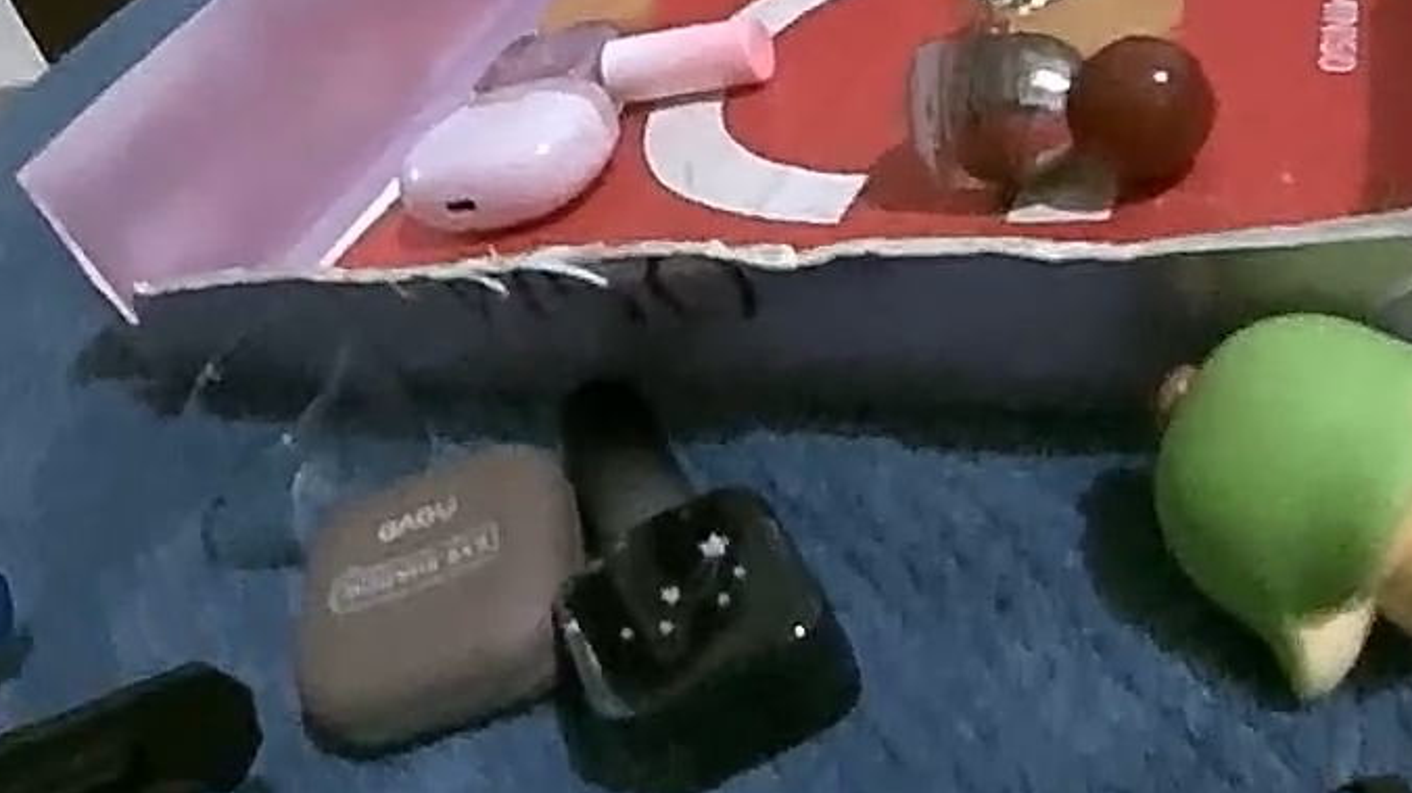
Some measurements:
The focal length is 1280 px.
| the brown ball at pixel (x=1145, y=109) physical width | 2.6 centimetres |
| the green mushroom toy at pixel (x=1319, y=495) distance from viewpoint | 13.5 centimetres |
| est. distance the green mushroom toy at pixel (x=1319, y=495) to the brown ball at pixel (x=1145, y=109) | 10.4 centimetres |
